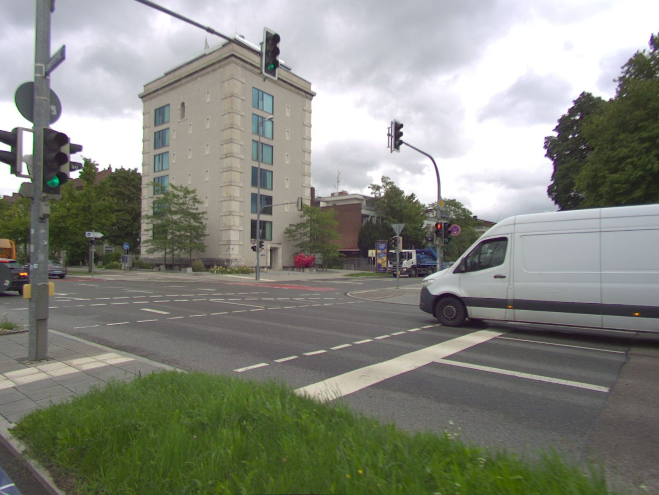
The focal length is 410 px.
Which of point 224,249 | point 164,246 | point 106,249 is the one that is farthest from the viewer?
point 106,249

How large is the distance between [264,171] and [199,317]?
35.9 metres

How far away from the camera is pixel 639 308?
7794mm

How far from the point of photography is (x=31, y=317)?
1009cm

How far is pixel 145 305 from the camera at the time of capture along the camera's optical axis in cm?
1409

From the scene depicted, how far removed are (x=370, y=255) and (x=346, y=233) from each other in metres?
9.46

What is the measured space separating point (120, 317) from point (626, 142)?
2290 cm

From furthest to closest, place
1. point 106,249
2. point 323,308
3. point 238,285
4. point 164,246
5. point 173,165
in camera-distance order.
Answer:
point 106,249
point 173,165
point 164,246
point 238,285
point 323,308

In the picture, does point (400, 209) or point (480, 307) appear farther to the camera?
point (400, 209)

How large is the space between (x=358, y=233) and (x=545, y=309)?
5453cm

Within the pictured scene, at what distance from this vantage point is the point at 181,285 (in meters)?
28.8

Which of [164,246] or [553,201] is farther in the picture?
[164,246]

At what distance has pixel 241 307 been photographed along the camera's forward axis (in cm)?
1440

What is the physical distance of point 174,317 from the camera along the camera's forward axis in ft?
36.3

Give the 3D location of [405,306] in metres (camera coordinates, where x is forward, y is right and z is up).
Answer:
(16.59, 2.96, -2.27)

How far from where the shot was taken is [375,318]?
39.5 ft

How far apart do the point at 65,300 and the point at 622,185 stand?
25.2m

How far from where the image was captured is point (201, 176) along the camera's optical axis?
146 feet

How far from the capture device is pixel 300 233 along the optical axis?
46291mm

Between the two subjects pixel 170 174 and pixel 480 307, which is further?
pixel 170 174

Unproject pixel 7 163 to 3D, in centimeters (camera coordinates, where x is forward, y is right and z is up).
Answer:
(518, -431, 109)

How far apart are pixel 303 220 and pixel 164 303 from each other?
109ft

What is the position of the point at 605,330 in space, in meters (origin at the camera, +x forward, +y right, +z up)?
(8.11, 5.14, -1.51)
